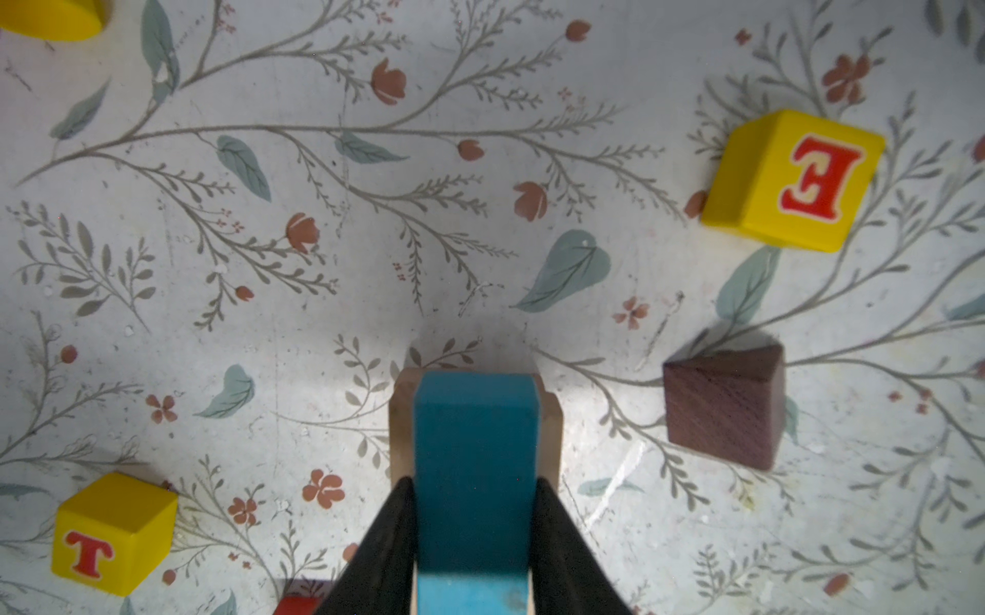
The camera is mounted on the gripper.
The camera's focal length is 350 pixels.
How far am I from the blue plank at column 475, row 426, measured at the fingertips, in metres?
0.028 metres
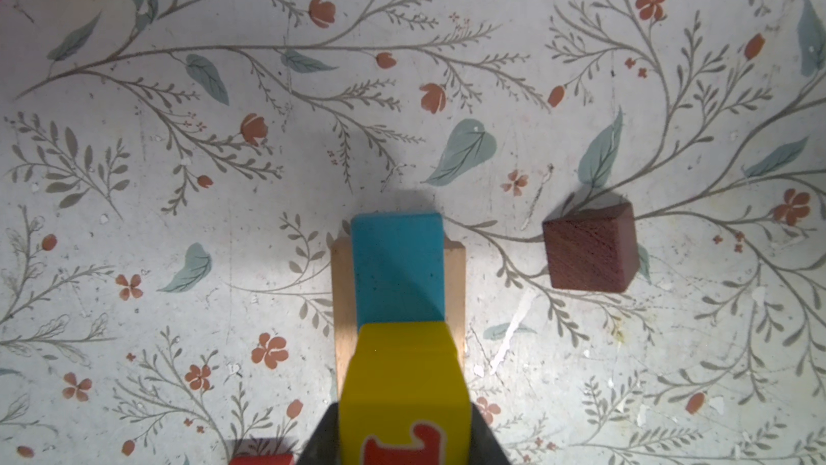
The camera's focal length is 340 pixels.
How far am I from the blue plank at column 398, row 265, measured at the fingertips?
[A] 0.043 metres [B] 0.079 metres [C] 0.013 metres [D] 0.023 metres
[A]
